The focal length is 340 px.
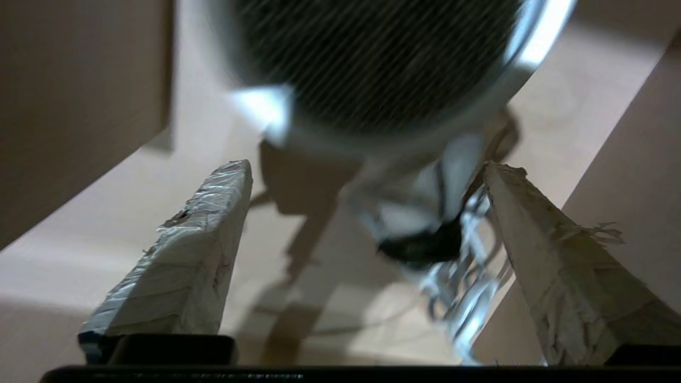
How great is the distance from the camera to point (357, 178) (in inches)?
8.60

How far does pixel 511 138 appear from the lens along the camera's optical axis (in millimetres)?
212

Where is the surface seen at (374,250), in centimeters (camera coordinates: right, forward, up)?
(2.2, 24.2, -4.2)

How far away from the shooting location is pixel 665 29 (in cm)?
19.2

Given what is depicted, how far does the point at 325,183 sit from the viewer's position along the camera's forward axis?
219 mm

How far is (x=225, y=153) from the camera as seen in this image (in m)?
0.212

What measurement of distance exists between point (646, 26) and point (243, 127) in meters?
0.237

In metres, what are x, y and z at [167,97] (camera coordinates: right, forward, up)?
(-0.101, 0.197, 0.055)

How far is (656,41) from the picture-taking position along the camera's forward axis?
0.637 ft

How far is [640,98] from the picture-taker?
0.671 ft

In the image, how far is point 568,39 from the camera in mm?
191

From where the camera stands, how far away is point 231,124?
0.675 feet

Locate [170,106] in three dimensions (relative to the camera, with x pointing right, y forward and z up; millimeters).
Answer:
(-101, 199, 50)
